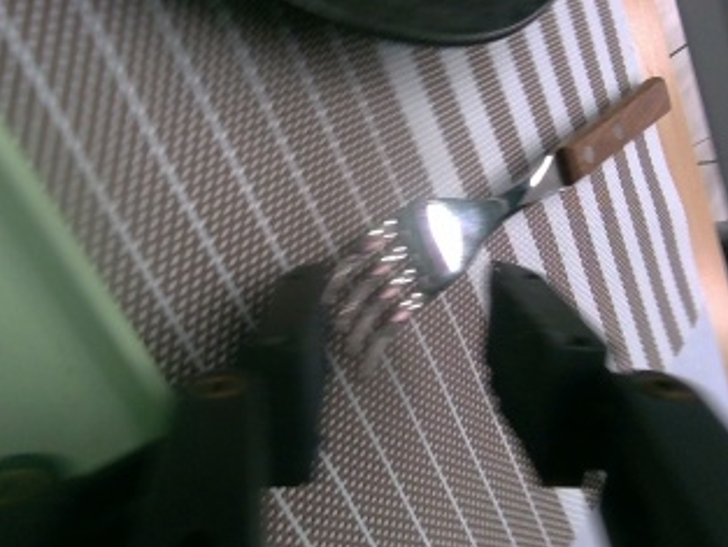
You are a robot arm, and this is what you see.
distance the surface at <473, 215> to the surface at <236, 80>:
0.069 m.
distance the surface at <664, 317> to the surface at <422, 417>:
0.146 m.
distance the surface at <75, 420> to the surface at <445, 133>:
0.107 m.
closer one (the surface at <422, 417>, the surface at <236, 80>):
The surface at <236, 80>.
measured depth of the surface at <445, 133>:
0.136 m.
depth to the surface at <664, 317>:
0.216 m.
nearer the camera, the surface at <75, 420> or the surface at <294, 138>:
The surface at <75, 420>.
